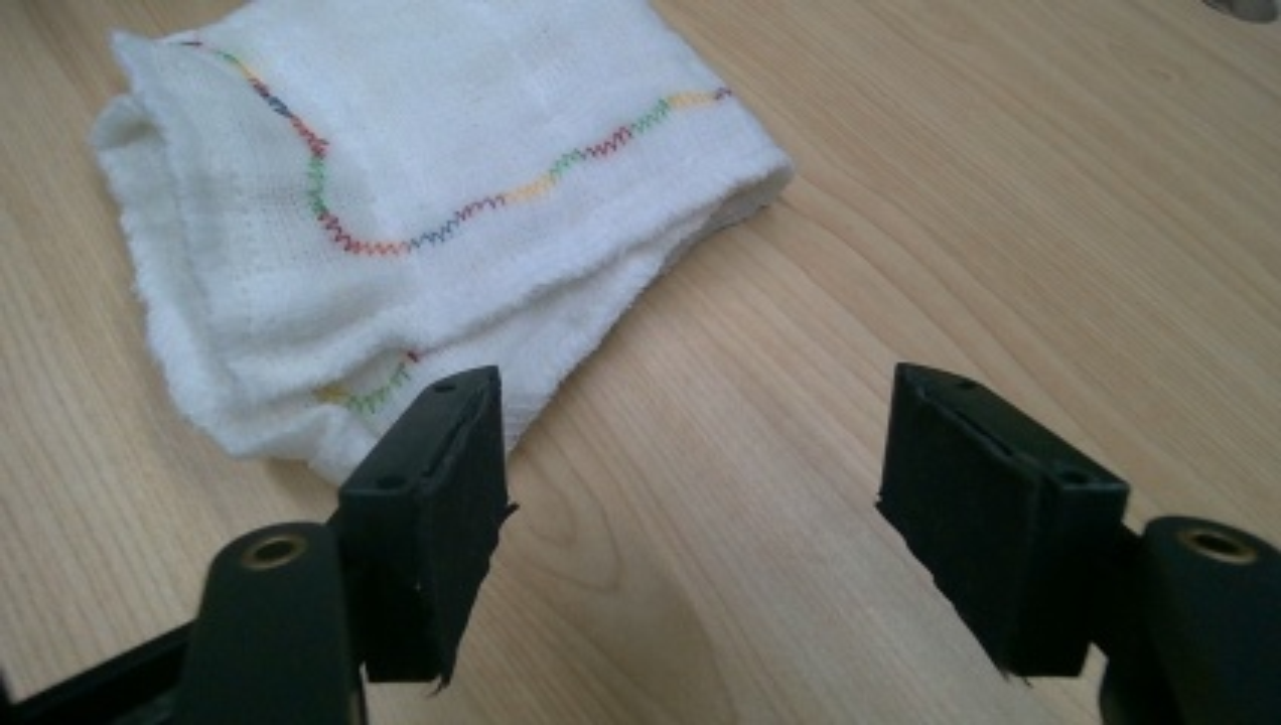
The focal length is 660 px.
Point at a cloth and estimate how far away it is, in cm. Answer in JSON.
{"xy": [415, 173], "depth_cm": 15.6}
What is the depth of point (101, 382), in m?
0.14
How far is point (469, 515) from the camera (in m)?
0.08
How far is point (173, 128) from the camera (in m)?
0.14
